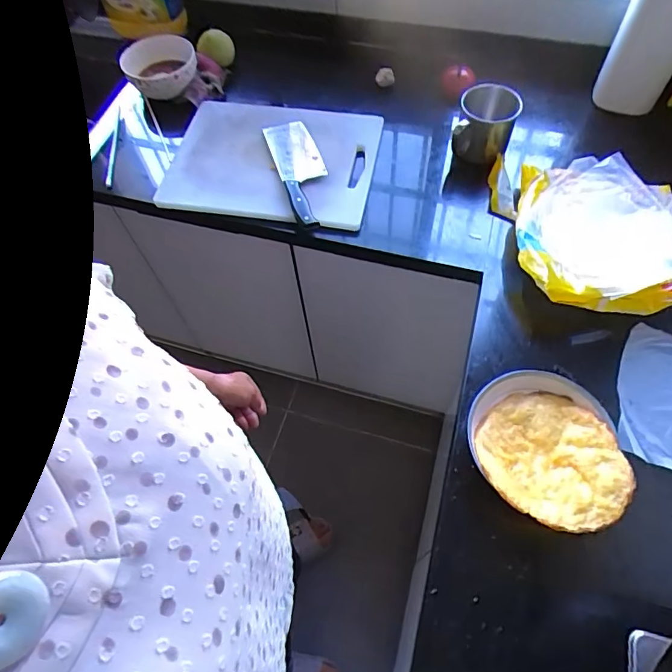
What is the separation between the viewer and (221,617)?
0.214m

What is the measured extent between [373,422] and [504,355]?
0.812 metres

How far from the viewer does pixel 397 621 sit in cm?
119.1

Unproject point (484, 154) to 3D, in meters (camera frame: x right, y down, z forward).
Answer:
(0.273, -0.334, 0.880)

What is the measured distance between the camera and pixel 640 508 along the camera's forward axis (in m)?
0.595

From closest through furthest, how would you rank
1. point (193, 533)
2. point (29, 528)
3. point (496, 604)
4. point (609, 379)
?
point (29, 528) < point (193, 533) < point (496, 604) < point (609, 379)

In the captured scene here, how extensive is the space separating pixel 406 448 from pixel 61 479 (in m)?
1.301

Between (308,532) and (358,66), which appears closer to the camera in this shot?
(358,66)

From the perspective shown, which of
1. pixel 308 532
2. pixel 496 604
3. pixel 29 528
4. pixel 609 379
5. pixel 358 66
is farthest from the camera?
pixel 308 532

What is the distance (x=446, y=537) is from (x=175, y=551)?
46.2cm

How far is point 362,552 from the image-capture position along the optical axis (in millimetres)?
1268

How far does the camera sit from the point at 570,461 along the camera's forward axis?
1.990 feet

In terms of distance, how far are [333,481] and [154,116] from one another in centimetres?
101.9

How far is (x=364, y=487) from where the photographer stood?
1.367 meters

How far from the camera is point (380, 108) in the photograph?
3.444 feet

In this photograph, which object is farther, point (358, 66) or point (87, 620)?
point (358, 66)

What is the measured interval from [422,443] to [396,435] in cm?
8.1

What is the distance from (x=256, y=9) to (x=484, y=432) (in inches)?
40.84

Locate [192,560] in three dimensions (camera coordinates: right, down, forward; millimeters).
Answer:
(-63, 98, 210)

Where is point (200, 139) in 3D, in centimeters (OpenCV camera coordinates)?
(-25.9, -37.6, 91.8)

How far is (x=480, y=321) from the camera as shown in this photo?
0.759 m

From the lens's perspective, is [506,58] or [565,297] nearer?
[565,297]

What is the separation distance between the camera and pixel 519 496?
58.0cm
